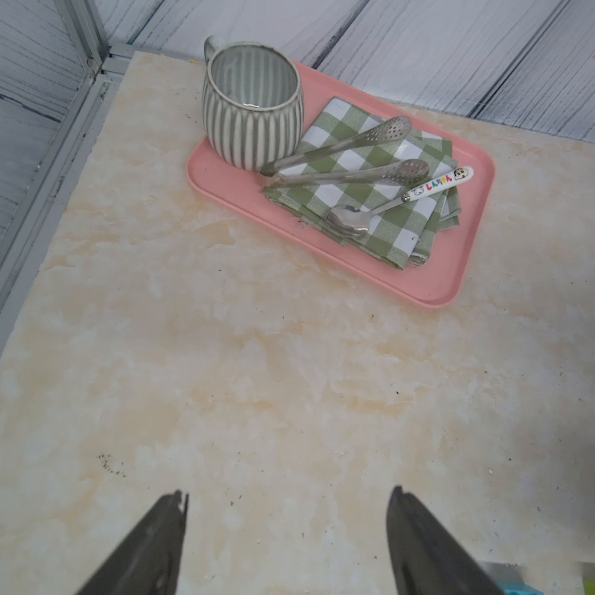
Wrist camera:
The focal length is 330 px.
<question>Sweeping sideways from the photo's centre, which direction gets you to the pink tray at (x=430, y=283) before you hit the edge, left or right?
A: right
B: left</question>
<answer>A</answer>
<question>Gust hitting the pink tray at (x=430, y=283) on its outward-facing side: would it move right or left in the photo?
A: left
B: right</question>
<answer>A</answer>
